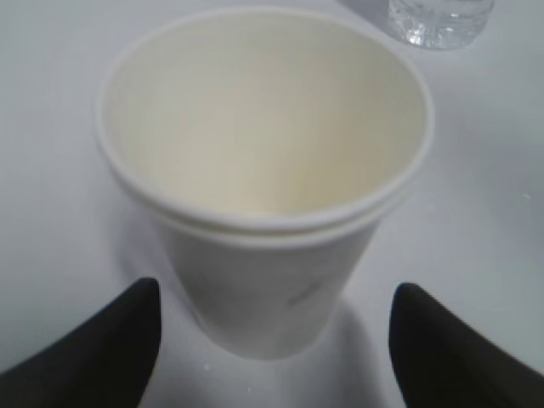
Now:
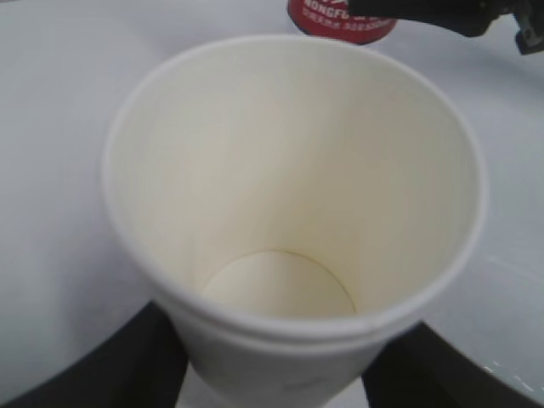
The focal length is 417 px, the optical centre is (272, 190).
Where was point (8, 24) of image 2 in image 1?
out of view
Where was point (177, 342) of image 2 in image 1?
on the gripper
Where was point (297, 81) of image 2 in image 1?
out of view
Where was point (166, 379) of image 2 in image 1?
on the gripper
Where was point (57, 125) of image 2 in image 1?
[146, 23]
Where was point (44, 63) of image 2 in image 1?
out of view
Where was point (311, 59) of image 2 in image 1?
out of view
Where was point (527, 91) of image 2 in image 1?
out of view
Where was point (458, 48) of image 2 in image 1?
out of view
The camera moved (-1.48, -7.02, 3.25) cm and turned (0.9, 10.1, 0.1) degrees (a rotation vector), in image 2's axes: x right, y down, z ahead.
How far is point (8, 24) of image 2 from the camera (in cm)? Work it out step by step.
Match in image 1: out of view, so can't triangulate
Estimated depth ≈ 28.7 cm
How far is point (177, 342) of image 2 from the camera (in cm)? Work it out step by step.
Match in image 1: it moves with the camera, so can't triangulate
Estimated depth ≈ 10.0 cm
